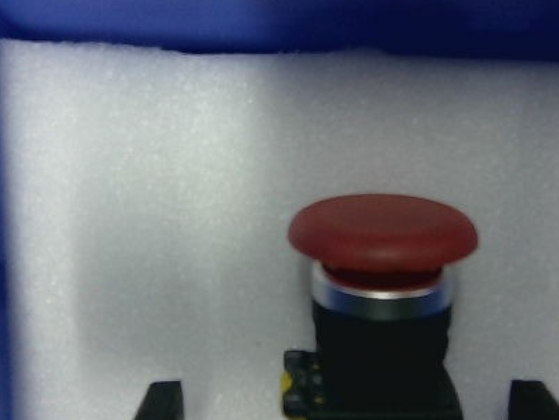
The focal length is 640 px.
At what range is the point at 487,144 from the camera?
0.149m

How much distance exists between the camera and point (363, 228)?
12.3 cm

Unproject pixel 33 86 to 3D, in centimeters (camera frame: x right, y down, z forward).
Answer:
(-5.6, -2.8, 14.8)

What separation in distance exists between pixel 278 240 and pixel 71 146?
2.10 inches

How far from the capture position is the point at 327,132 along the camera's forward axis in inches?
5.88

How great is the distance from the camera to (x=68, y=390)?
164 mm

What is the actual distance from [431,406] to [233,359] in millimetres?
52

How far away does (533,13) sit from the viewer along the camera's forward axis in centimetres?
13.3

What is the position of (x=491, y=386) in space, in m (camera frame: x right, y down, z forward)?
(0.053, 0.044, 0.162)

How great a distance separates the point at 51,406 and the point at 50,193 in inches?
2.13

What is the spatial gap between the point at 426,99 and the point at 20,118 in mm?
94

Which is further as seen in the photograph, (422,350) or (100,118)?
(100,118)

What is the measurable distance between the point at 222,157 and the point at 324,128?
0.082ft

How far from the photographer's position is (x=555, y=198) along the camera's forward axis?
0.496ft

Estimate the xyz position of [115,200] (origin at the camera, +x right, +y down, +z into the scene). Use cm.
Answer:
(-3.9, -0.2, 15.4)

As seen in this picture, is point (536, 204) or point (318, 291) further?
point (536, 204)

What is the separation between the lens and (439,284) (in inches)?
4.98

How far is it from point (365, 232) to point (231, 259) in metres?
0.045

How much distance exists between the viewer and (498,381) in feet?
0.531

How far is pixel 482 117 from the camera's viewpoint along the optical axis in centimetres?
14.8
